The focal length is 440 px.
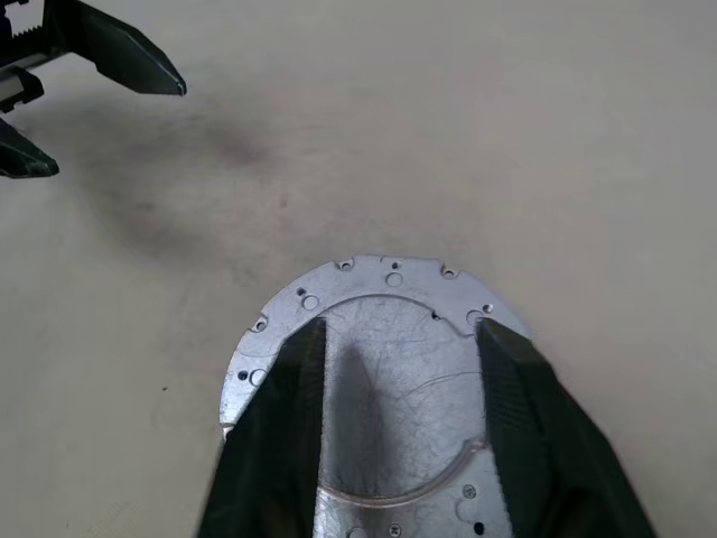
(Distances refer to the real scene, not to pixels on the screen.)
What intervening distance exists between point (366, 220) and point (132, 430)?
113 mm

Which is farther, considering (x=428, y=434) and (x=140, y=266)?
(x=140, y=266)

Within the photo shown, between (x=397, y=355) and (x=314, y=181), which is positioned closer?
(x=397, y=355)

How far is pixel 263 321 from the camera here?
4.78 inches

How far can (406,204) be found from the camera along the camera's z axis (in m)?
0.18

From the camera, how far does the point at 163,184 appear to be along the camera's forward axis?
0.20m

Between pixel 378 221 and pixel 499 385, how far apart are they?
0.338ft

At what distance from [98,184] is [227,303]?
0.320 ft

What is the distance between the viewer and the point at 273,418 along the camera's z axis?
0.219 feet

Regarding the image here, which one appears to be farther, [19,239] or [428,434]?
[19,239]

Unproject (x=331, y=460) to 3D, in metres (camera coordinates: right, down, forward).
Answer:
(-0.005, 0.044, 0.102)

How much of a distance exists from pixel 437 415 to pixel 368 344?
24 millimetres

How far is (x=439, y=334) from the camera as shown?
4.31 inches

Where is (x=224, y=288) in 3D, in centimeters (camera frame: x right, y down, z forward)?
(-5.0, 0.7, 17.2)

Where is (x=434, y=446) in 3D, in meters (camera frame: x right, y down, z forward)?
(0.018, 0.039, 0.097)

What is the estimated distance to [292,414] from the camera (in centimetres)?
6.9

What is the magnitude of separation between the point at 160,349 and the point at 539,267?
0.460ft

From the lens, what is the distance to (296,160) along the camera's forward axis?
0.20m

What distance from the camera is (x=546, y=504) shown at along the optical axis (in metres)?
0.06

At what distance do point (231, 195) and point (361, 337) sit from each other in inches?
4.45

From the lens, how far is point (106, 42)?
0.17 meters
